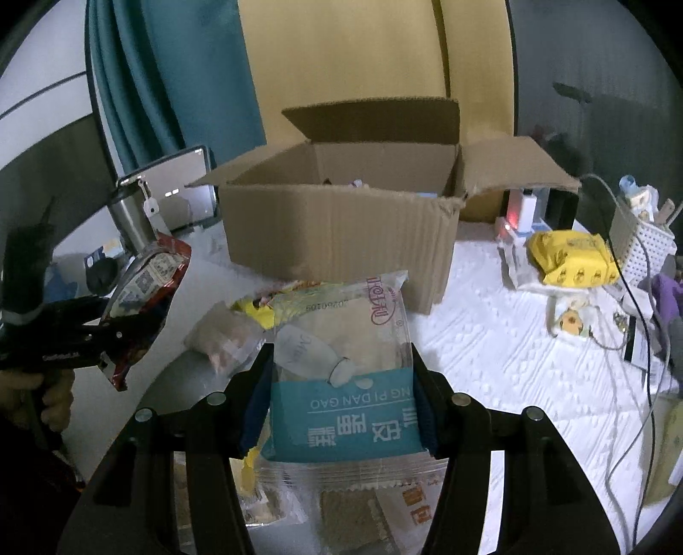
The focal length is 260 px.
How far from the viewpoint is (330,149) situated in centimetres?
43.4

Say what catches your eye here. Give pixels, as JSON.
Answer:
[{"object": "clear-and-teal plastic cake packet", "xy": [346, 384]}]

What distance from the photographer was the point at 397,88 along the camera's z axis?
1.032ft

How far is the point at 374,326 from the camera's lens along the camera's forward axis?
0.108m

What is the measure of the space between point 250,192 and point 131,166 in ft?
1.561

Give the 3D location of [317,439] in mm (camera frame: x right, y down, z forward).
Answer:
(-7, 58, 82)

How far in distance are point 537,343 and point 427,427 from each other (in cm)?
22.1

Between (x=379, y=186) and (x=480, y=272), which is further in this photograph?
(x=379, y=186)

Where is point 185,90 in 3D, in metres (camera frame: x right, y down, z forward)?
(-0.315, -0.391, 0.371)

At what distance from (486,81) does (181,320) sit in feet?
1.699

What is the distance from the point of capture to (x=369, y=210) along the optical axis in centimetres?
21.8

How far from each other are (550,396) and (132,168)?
83.2cm

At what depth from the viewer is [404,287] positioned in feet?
0.790

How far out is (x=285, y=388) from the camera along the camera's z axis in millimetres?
97

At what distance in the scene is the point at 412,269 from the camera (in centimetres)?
22.9

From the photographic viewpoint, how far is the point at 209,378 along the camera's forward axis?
229 mm

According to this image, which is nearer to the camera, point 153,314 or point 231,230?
point 153,314

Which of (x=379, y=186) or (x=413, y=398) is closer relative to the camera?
(x=413, y=398)
